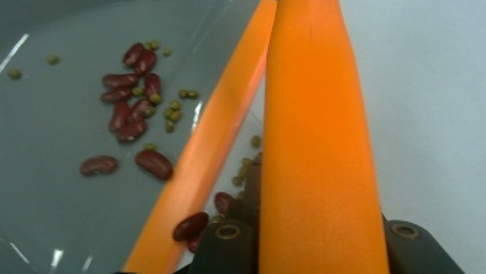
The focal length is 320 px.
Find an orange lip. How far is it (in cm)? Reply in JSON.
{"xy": [208, 148], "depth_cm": 14.2}
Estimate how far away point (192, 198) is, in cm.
13.4
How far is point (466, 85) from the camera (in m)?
0.152
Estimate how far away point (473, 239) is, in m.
0.124
